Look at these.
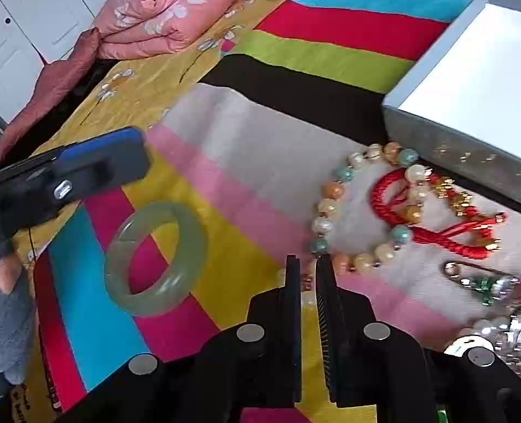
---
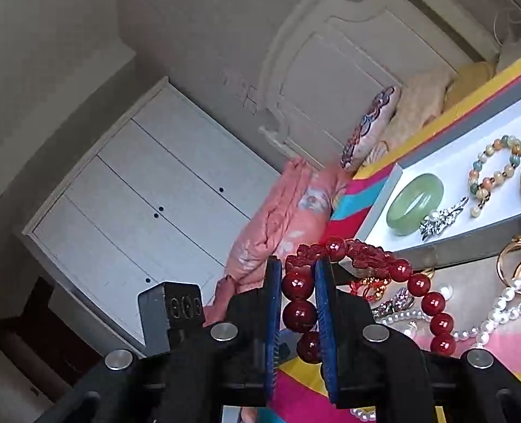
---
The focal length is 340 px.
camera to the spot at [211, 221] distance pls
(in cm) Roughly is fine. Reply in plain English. Seen from the camera, the spot at [211, 221] lies at a depth of 251 centimetres.
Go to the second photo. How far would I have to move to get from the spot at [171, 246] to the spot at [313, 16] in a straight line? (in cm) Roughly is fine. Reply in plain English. The spot at [313, 16] lies at a distance from the spot at [171, 246] of about 182 centimetres.
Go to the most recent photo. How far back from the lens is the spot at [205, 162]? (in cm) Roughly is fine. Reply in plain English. The depth of the spot at [205, 162] is 259 centimetres.
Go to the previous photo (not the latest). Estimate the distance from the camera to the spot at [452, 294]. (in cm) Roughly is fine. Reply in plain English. The distance from the camera to the spot at [452, 294] is 13 centimetres.
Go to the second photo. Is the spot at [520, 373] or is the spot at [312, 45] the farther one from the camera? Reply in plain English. Measured from the camera, the farther of the spot at [520, 373] and the spot at [312, 45] is the spot at [312, 45].
